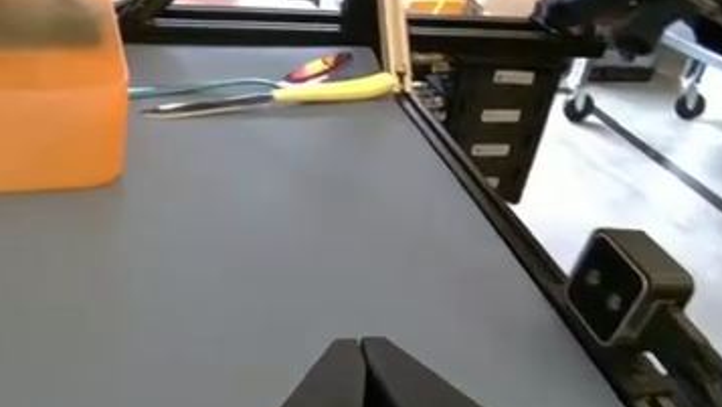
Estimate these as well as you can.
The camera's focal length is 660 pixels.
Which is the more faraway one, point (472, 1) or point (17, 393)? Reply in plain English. Point (472, 1) is more distant.
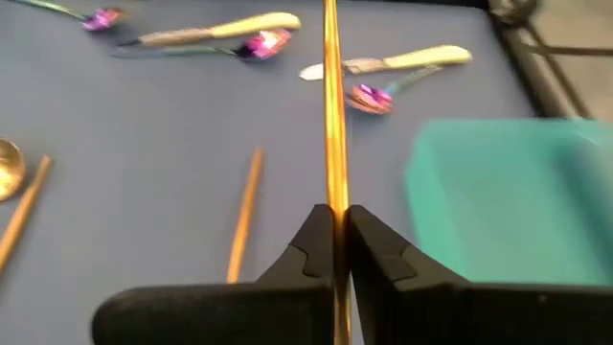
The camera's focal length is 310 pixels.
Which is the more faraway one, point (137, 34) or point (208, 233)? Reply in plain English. Point (137, 34) is more distant.
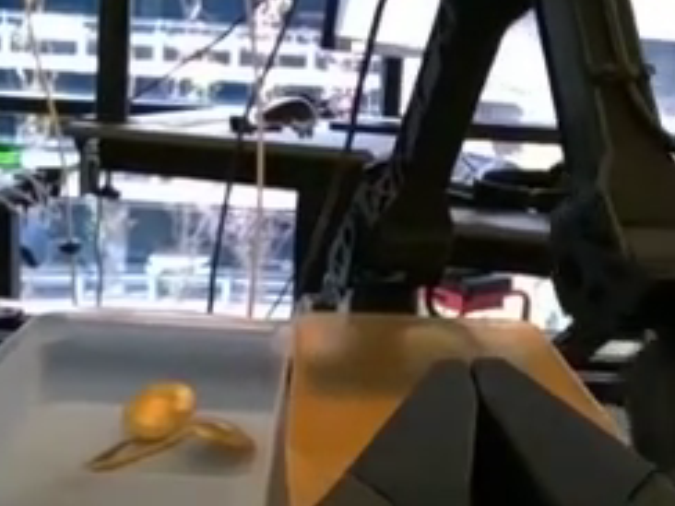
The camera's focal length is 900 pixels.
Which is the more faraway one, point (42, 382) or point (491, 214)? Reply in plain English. Point (491, 214) is more distant.
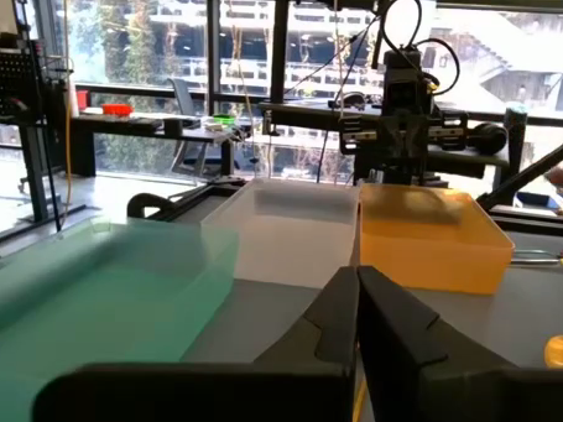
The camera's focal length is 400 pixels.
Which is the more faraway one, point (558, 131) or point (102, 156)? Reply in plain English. Point (102, 156) is more distant.
